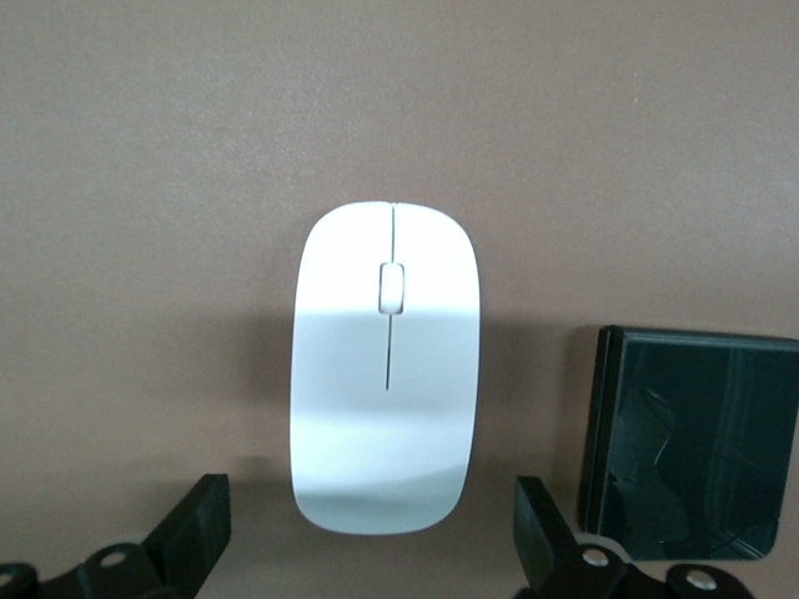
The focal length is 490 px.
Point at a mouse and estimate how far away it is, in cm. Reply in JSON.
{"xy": [387, 306], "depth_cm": 15.1}
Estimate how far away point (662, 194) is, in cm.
17.4
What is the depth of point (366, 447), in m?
0.157
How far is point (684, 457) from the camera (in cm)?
17.4
